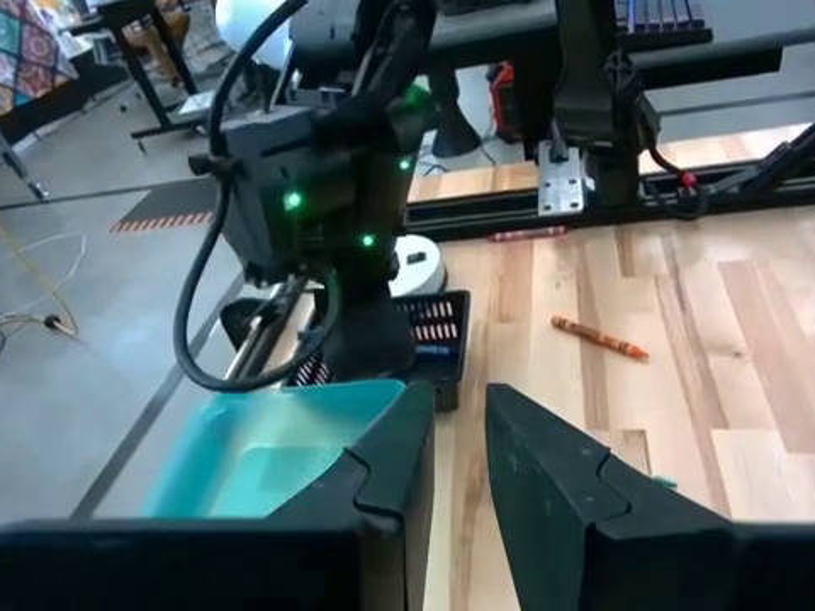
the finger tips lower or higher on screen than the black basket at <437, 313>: lower
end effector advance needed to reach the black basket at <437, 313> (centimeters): 38.8
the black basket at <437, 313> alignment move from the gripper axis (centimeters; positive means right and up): [1.3, -12.3]
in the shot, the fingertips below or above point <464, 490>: above
